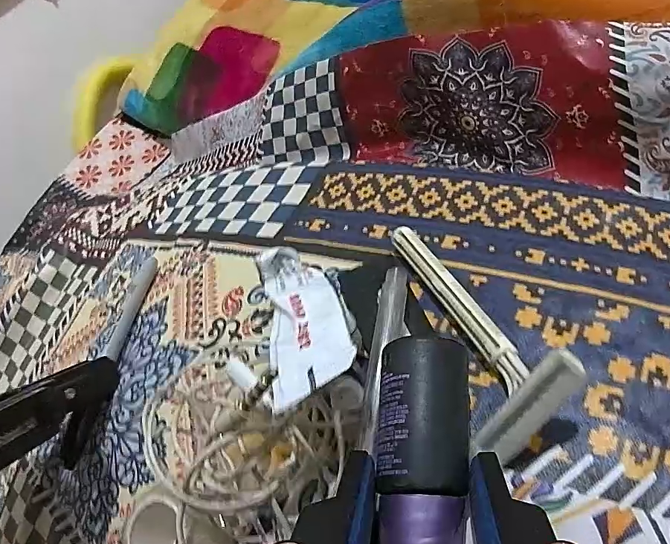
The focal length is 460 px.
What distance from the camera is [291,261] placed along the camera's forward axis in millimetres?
192

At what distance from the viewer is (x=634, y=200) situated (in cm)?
16.1

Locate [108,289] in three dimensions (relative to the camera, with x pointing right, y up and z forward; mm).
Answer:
(-162, -6, 300)

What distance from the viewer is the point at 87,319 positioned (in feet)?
0.95

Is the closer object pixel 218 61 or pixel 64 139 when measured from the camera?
pixel 218 61

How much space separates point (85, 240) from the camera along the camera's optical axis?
38.2 cm

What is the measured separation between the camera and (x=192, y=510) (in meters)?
0.13

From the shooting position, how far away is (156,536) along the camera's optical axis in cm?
12.6

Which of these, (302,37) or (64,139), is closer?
(302,37)

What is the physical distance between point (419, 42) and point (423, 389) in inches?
10.02

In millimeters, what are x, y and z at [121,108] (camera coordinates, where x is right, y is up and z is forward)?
(-349, 274, 654)

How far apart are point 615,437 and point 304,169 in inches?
8.53

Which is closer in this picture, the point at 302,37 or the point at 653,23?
the point at 653,23

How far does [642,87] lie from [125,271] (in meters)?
0.34

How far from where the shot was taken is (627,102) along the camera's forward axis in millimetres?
205

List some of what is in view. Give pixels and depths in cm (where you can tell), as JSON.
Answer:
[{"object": "grey disposable razor", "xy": [529, 398], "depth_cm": 11.6}, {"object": "clear pen", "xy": [388, 323]}, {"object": "tape roll", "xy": [160, 536], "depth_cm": 12.6}, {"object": "marker", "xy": [131, 309], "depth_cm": 25.8}, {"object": "white paper tag", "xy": [308, 340], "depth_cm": 13.9}]

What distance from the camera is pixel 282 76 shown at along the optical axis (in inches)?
15.39

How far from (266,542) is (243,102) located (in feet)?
1.43
